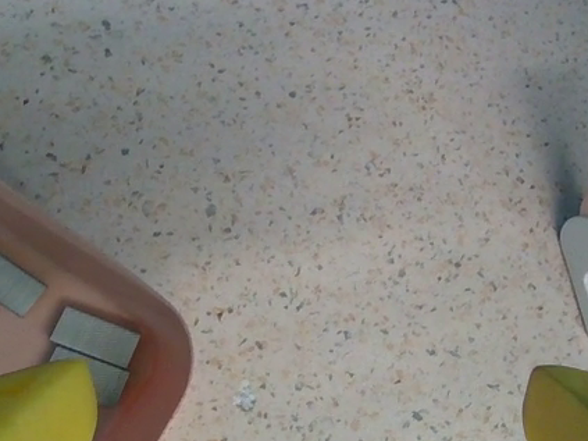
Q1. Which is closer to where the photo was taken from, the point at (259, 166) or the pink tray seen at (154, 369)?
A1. pink tray seen at (154, 369)

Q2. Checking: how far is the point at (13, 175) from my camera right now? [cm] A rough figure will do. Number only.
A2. 19

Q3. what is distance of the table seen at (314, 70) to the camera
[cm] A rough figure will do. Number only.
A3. 24

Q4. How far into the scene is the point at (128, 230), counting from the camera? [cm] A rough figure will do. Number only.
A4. 20

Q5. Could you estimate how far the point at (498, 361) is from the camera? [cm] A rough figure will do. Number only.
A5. 24

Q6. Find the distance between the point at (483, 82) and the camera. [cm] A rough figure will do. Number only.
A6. 27

